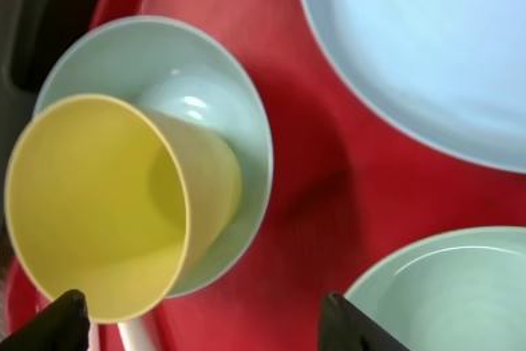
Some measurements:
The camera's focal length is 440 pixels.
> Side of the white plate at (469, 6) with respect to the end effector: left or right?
right
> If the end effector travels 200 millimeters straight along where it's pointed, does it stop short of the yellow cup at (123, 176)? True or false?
False
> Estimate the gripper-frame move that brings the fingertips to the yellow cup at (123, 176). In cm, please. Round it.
4 to the left, then 2 down, then 11 forward
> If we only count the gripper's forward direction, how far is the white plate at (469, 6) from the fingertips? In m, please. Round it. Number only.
0.11
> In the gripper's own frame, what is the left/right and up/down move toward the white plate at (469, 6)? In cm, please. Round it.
11 to the right, then 5 up
